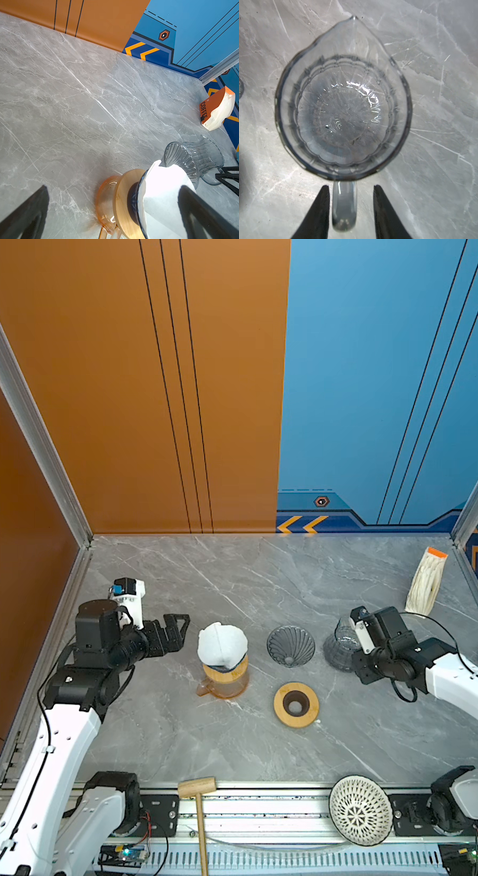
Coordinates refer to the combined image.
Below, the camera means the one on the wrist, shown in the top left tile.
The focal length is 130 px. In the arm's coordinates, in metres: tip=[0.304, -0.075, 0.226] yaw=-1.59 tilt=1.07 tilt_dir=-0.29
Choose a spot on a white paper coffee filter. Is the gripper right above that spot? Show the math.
White paper coffee filter: at (164, 192)
Spot straight below the gripper: (64, 200)
Gap right in the picture ≈ 0.129 m
Gap up in the picture ≈ 0.007 m
Picture right, in the arm's axes = (cos(yaw), sin(yaw)) = (cos(-1.59), sin(-1.59)) = (-0.019, -1.000)
Picture up, in the arm's axes = (-sin(yaw), cos(yaw)) = (1.000, -0.019)
Move = gap right × picture right + gap up × picture up = 0.129 × (-0.019, -1.000) + 0.007 × (1.000, -0.019) = (0.005, -0.129) m
Target = tip + move = (0.304, -0.075) + (0.005, -0.129) = (0.309, -0.204) m
Distance to move = √(0.005² + (-0.129)²) = 0.129 m
Lined up (within 0.02 m)? 0.129 ≥ 0.02, so no
